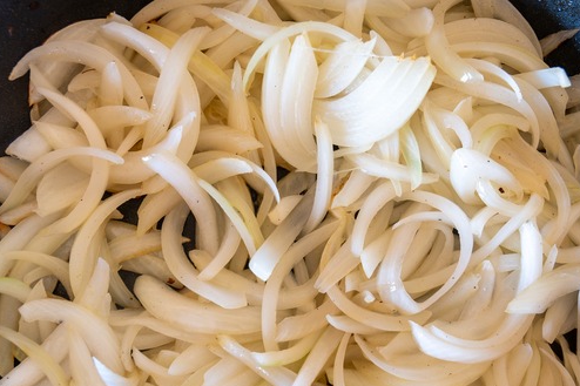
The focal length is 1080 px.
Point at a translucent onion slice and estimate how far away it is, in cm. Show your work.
Position in the image: (377, 102)
Endpoints: (330, 131), (432, 66)
Span in pixels = sqrt((432 - 330)**2 + (131 - 66)**2) = 121 px
Actual span ~ 4.5 cm
Distance from the camera = focal length * actual span / span in pixels = 1080 * 4.5 / 121 = 40.2 cm
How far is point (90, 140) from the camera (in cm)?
40.0
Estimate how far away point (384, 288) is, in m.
0.405
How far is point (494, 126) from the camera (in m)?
0.412
